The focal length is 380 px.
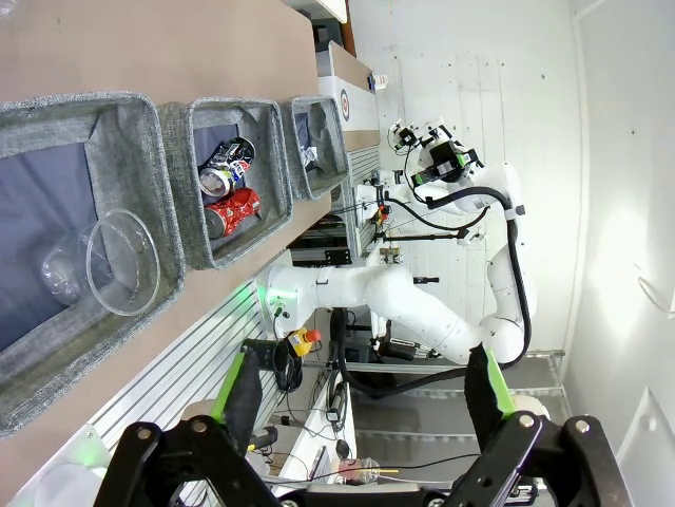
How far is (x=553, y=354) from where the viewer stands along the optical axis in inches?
154.18

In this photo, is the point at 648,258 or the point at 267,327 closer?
the point at 267,327

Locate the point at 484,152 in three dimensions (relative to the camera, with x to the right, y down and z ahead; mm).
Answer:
(1454, -1076, 3544)

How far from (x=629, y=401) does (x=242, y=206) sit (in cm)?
308.5

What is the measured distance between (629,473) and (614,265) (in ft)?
5.654

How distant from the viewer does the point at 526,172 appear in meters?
3.471

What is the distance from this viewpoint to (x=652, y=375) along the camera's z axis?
1.910 m

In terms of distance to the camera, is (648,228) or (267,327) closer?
(267,327)

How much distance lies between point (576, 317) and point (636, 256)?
1.406 m

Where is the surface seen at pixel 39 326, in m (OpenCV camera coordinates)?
(-0.287, 0.064, 0.282)

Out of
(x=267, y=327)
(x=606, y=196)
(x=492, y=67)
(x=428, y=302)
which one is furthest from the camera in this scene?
(x=492, y=67)

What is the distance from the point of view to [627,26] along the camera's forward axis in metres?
1.904

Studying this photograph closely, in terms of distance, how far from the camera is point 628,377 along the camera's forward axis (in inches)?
89.21

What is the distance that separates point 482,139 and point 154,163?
370.9 centimetres

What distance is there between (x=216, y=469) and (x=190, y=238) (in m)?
0.407

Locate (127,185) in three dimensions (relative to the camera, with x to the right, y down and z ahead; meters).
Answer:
(-0.238, -0.084, 0.378)

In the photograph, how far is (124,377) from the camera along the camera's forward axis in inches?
15.54

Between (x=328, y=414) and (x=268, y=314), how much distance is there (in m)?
0.434

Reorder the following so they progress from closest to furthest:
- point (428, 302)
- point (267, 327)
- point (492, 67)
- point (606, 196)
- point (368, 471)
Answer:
point (428, 302) → point (267, 327) → point (368, 471) → point (606, 196) → point (492, 67)

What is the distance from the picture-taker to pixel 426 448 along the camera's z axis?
2987 mm

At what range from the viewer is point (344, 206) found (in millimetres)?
2113

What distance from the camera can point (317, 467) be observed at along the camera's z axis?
1.087 meters

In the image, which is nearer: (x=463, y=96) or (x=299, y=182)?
(x=299, y=182)
